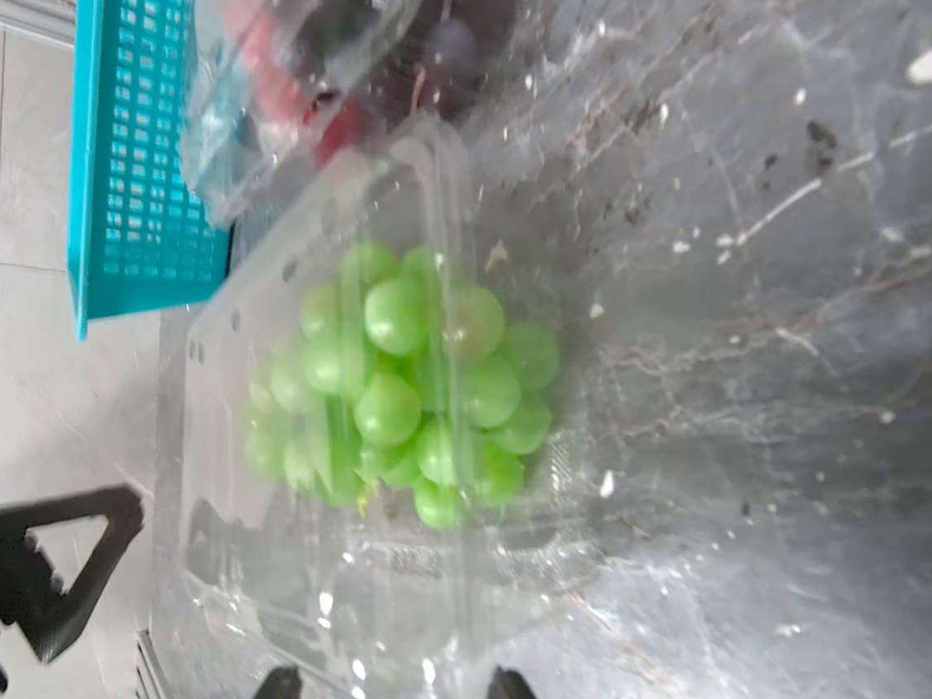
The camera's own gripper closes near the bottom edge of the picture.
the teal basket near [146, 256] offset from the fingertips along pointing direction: 33 cm
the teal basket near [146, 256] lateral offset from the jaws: left by 18 cm
